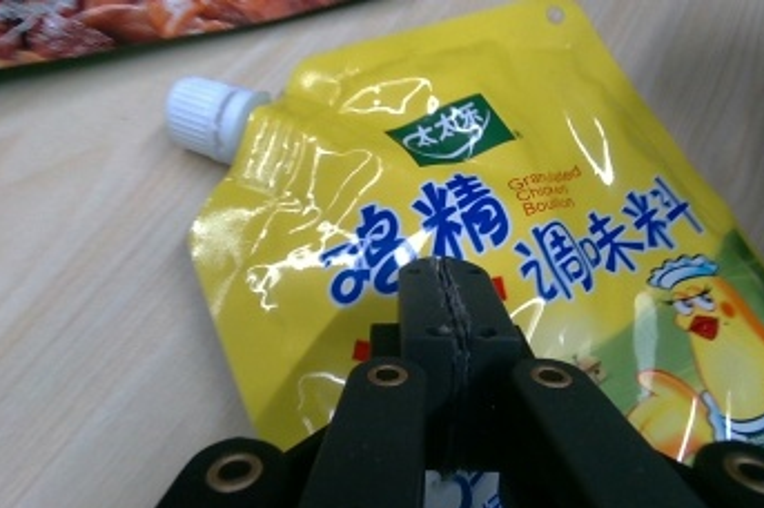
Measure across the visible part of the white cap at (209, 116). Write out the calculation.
Actual span ~ 2.0 cm
Edge pixels: (196, 150), (224, 82)
Span in pixels = sqrt((224 - 196)**2 + (150 - 82)**2) = 74 px
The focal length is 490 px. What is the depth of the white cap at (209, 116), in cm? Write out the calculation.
Depth = focal length * actual span / span in pixels = 490 * 2.0 / 74 = 13.2 cm
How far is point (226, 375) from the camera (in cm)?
11.5
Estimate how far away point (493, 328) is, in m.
0.076
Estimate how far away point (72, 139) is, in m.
0.134
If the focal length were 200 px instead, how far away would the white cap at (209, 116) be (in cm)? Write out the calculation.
Depth = focal length * actual span / span in pixels = 200 * 2.0 / 74 = 5.4 cm
